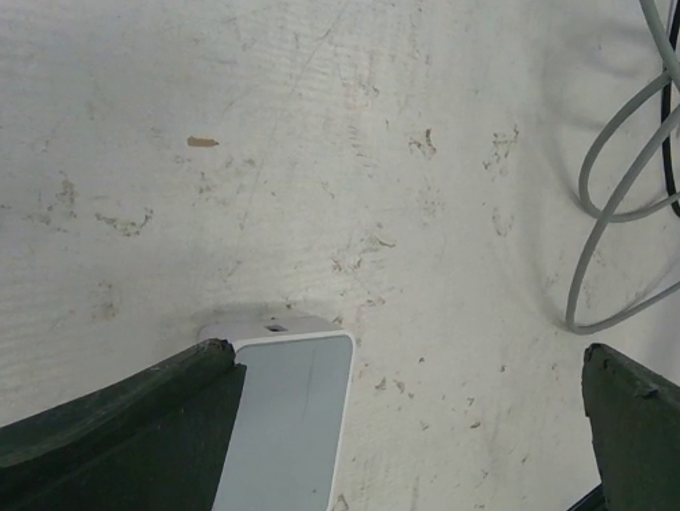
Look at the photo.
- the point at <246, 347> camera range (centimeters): 24.3
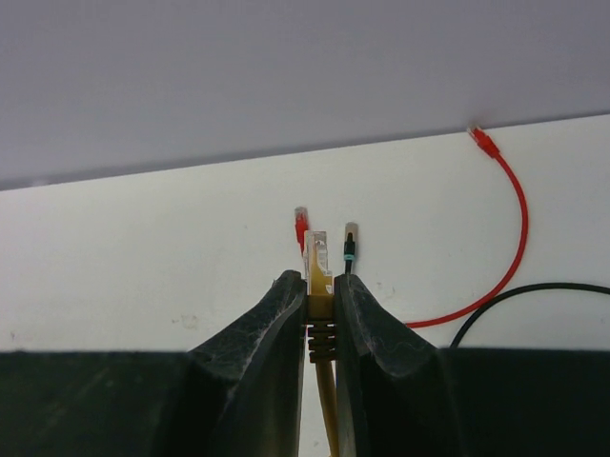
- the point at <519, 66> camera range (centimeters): 34.4
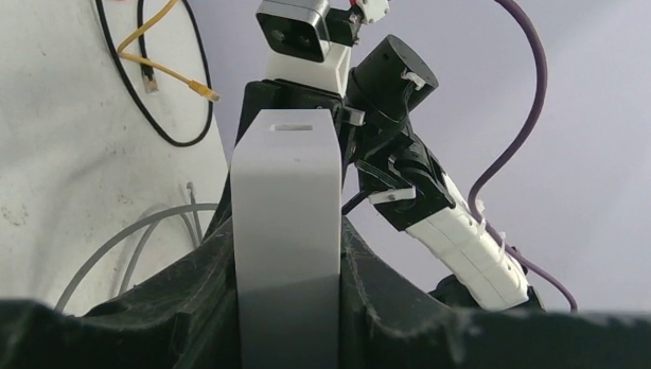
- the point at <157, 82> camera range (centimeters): 61.2
